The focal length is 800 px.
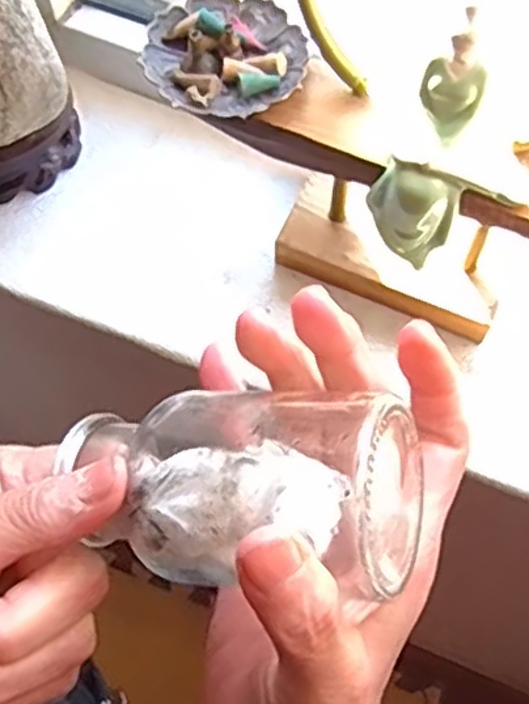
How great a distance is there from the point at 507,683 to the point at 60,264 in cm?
121.9

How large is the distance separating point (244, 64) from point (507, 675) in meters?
1.35

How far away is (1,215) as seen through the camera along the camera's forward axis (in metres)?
0.50

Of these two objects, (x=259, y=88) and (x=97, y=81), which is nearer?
(x=259, y=88)

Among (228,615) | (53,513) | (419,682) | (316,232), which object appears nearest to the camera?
(53,513)

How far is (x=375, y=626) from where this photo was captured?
0.24 metres

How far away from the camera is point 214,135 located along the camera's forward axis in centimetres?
52.8

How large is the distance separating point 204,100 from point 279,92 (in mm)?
38

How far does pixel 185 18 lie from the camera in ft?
1.31

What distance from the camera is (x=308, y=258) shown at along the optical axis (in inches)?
18.43

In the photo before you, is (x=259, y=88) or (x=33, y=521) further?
(x=259, y=88)

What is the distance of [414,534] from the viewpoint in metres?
0.24

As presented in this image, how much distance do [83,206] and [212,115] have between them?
0.648ft

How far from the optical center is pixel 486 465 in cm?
45.1

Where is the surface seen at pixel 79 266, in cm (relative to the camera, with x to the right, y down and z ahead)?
(-13.1, -6.2, 57.9)

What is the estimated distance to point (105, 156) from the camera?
533 millimetres

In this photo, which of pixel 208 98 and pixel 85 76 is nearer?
pixel 208 98

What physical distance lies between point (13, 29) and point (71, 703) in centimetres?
34.8

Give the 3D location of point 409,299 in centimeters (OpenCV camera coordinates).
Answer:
(8.3, -3.1, 45.7)

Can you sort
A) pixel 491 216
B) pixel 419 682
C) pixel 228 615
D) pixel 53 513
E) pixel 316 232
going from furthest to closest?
pixel 419 682
pixel 316 232
pixel 491 216
pixel 228 615
pixel 53 513

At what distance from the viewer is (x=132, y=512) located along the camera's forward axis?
23.2 cm

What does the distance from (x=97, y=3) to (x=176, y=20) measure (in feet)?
0.48

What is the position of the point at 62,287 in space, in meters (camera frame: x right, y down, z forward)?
(-0.144, -0.047, 0.583)
